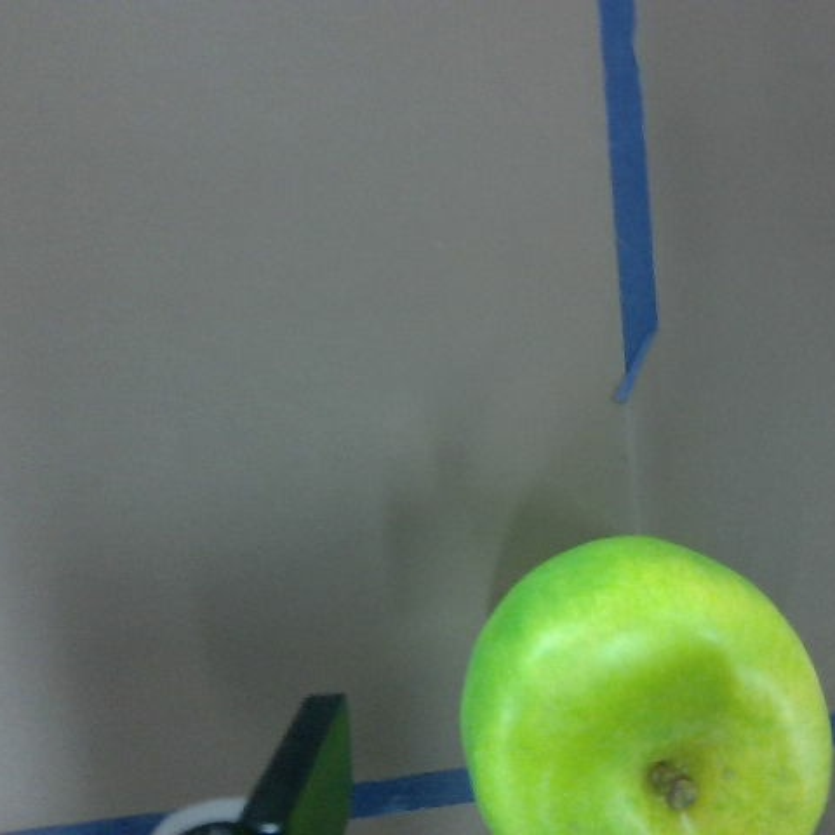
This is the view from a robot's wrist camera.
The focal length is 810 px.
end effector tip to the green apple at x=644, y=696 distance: 1.4 centimetres
